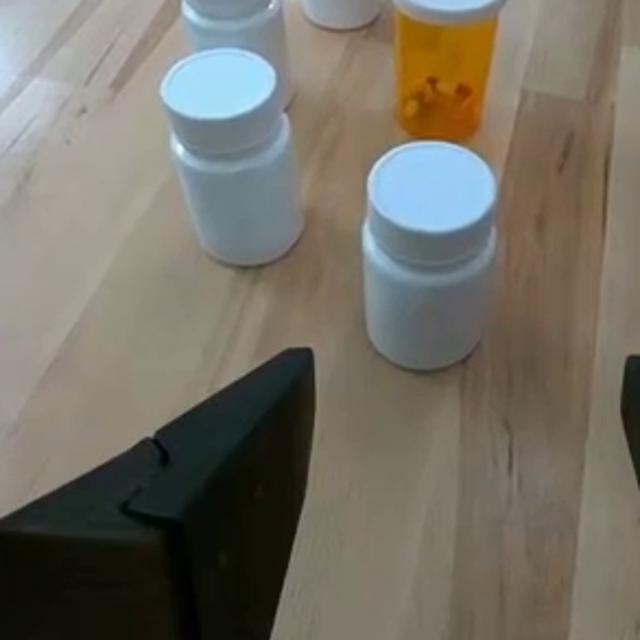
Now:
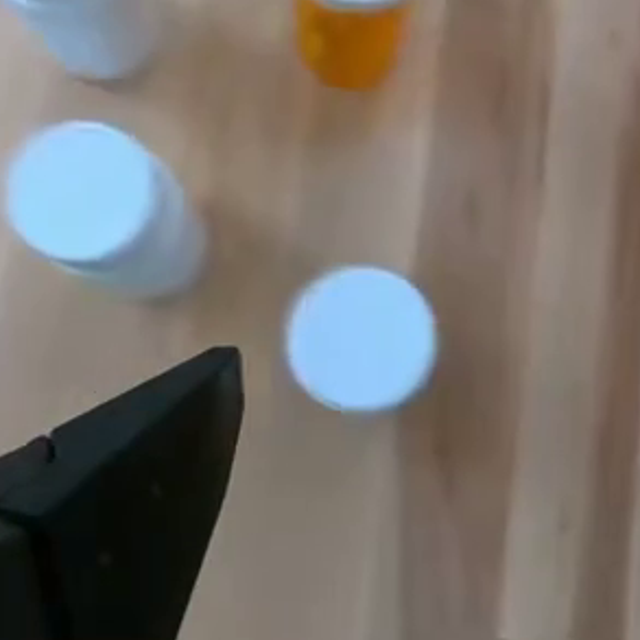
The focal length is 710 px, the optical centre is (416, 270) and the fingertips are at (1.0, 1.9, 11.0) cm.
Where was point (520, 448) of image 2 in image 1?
[592, 434]
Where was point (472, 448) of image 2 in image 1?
[541, 432]
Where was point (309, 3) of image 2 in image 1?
[409, 23]
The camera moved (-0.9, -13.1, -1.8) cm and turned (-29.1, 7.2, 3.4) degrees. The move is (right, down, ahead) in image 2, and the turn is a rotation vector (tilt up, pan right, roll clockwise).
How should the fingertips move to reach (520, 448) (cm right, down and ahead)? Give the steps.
Match in image 1: (592, 434)
Lens distortion: small
Without the rotation = (592, 434) rotated by (29.1, -7.2, -3.4) degrees = (498, 57)
Parallax in y = 57 - 448 = -391 px
Pixels from centre = 57 - 270 = -213 px
Depth = (focal length * move down - pixels from centre * move ahead) / parallax = (710 * (-13.1) - (-213) * (-1.8)) / (-391) = (-9301 - 383.4) / (-391) = -9684.4 / (-391) = 24.8 cm
Right of the camera = (x - centre x) * depth / focal length = (520 - 416) * 24.8 / 710 = 3.6 cm
Down from the camera = (y - centre y) * depth / focal length = (448 - 270) * 24.8 / 710 = 6.2 cm
Offset = (right, down, depth) - fingertips = (3.6, 6.2, 24.8) - (1.0, 1.9, 11.0) = (2.6, 4.3, 13.8) cm
Between the fingers? no
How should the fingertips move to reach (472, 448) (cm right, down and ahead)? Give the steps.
Match in image 1: (541, 432)
Lens distortion: small
Without the rotation = (541, 432) rotated by (29.1, -7.2, -3.4) degrees = (448, 58)
Parallax in y = 58 - 448 = -390 px
Pixels from centre = 58 - 270 = -212 px
Depth = (focal length * move down - pixels from centre * move ahead) / parallax = (710 * (-13.1) - (-212) * (-1.8)) / (-390) = (-9301 - 381.6) / (-390) = -9682.6 / (-390) = 24.8 cm
Right of the camera = (x - centre x) * depth / focal length = (472 - 416) * 24.8 / 710 = 2.0 cm
Down from the camera = (y - centre y) * depth / focal length = (448 - 270) * 24.8 / 710 = 6.2 cm
Offset = (right, down, depth) - fingertips = (2.0, 6.2, 24.8) - (1.0, 1.9, 11.0) = (1.0, 4.3, 13.8) cm
Between the fingers? no
